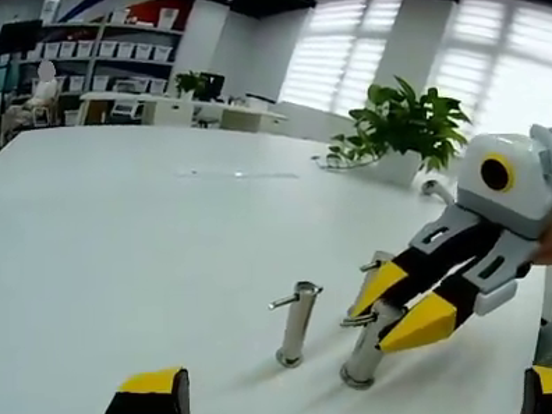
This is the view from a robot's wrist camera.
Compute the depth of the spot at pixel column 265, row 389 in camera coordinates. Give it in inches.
Approx. 6.3in.

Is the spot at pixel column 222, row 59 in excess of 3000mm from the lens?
Yes.

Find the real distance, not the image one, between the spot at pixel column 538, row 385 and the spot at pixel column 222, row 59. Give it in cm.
Approx. 586.0cm.

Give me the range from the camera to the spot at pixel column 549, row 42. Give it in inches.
Approx. 55.8in.

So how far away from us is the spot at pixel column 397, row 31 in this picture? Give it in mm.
Approx. 2681mm.

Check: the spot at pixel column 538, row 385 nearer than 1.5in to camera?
No.

